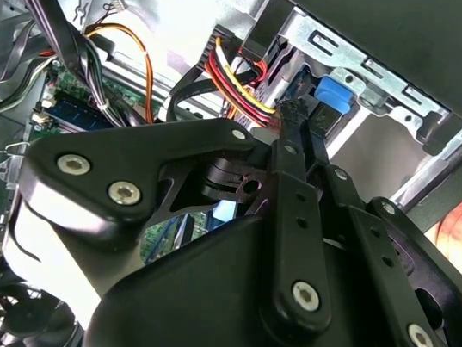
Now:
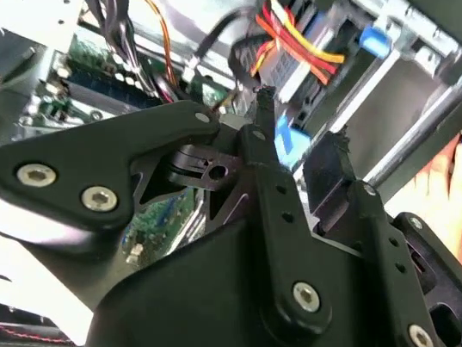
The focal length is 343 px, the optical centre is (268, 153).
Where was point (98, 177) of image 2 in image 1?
on the gripper
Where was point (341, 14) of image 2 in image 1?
[299, 61]
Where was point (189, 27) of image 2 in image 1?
[180, 65]
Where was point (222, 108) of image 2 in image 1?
hidden
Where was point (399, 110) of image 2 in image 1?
[388, 173]
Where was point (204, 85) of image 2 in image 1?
hidden
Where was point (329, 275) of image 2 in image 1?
on the gripper
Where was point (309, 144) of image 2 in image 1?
hidden
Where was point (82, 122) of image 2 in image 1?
hidden
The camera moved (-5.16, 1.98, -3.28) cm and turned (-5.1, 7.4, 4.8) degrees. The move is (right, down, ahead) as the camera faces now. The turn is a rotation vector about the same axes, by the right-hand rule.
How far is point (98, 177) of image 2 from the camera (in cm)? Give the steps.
Match in image 1: it moves with the camera, so can't triangulate
Estimated depth ≈ 7.0 cm
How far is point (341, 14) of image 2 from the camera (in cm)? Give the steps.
Match in image 1: (299, 61)
Lens distortion: small
Without the rotation = (299, 61) rotated by (5.1, -7.4, -4.8) degrees = (246, 27)
Parallax in x = 246 - 341 = -95 px
Pixels from centre = 246 - 268 = -22 px
Depth = (focal length · move right - pixels from centre · move ahead) / parallax = (343 · (-5.16) - (-22) · (-3.28)) / (-95) = (-1769.88 - 72.16) / (-95) = -1842.04 / (-95) = 19.4 cm
